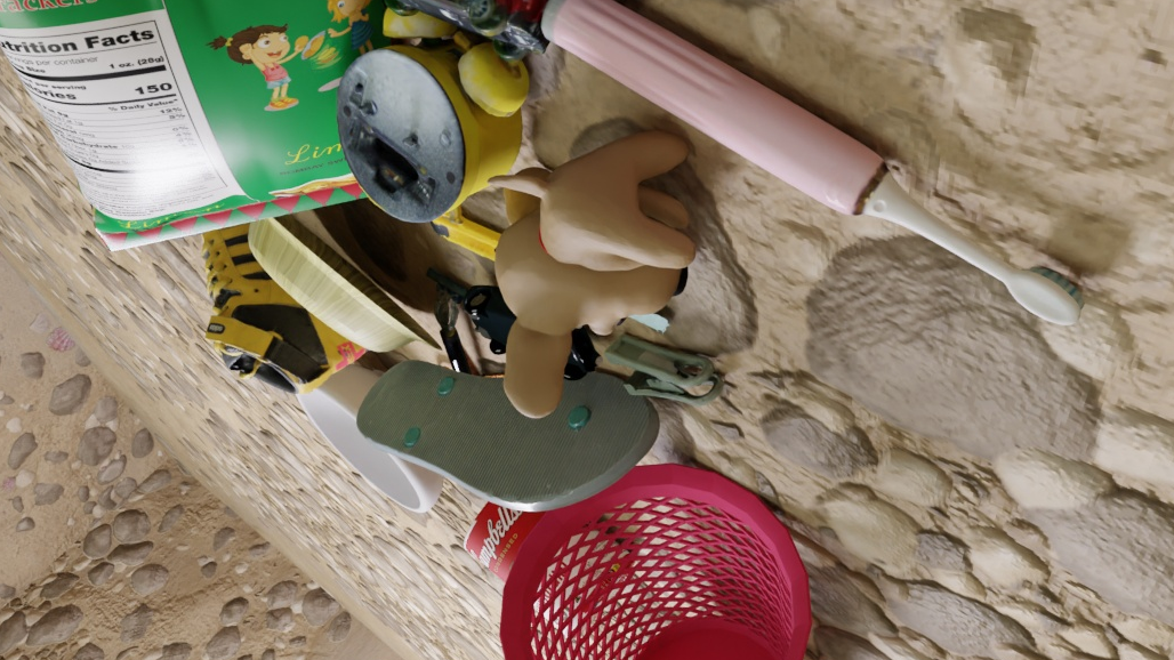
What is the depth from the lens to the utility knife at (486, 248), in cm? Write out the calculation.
Edge pixels: (433, 226), (678, 293)
Physical span parallel to the image plane ≈ 14.7 cm
Apparent span = sqrt((678 - 433)^2 + (293 - 226)^2) = 254 px
Focal length ≈ 1050 px
Distance = focal length * physical span / apparent span = 1050 * 14.7 / 254 = 60.8 cm
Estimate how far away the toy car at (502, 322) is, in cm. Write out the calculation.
Edge pixels: (462, 302), (597, 364)
Physical span parallel to the image plane ≈ 9.1 cm
Apparent span = sqrt((597 - 462)^2 + (364 - 302)^2) = 149 px
Distance = focal length * physical span / apparent span = 1050 * 9.1 / 149 = 64.1 cm
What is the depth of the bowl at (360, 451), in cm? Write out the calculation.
Edge pixels: (337, 372), (424, 513)
Physical span parallel to the image plane ≈ 15.8 cm
Apparent span = sqrt((424 - 337)^2 + (513 - 372)^2) = 166 px
Distance = focal length * physical span / apparent span = 1050 * 15.8 / 166 = 99.9 cm
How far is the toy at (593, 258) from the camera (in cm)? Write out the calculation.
Edge pixels: (539, 167), (539, 419)
Physical span parallel to the image plane ≈ 11.3 cm
Apparent span = 419 - 167 = 252 px
Distance = focal length * physical span / apparent span = 1050 * 11.3 / 252 = 47.1 cm
